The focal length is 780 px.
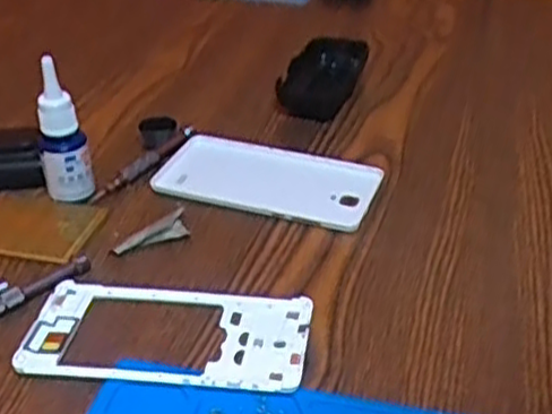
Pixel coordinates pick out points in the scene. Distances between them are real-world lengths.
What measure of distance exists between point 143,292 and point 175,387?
0.075m

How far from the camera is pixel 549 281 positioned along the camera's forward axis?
44.2 cm

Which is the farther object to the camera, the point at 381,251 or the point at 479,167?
the point at 479,167

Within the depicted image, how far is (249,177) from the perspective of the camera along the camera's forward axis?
0.530 m

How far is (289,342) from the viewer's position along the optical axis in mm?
401

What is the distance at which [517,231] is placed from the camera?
48.5 cm

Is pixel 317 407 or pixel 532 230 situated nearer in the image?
pixel 317 407

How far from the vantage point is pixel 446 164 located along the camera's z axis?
54.9 centimetres

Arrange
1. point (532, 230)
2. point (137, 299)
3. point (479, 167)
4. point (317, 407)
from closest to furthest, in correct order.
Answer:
point (317, 407) < point (137, 299) < point (532, 230) < point (479, 167)

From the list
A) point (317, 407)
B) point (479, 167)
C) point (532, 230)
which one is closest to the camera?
point (317, 407)

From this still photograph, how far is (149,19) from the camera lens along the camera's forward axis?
785 millimetres

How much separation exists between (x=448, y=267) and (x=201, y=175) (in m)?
0.185

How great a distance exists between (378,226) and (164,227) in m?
0.133

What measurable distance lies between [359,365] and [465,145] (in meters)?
0.242

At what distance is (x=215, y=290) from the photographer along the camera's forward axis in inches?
17.16

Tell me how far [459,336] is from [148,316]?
166 millimetres

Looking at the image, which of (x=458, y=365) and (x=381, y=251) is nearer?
(x=458, y=365)

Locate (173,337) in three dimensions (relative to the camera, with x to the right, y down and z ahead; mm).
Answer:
(-53, 68, 411)

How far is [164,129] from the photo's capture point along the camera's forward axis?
58.3cm

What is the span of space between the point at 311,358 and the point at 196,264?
0.104 metres

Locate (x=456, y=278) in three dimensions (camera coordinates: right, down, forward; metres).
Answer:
(0.103, 0.041, 0.445)

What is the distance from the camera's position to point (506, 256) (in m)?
0.464

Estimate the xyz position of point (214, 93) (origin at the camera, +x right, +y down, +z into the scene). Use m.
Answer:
(-0.052, -0.097, 0.670)
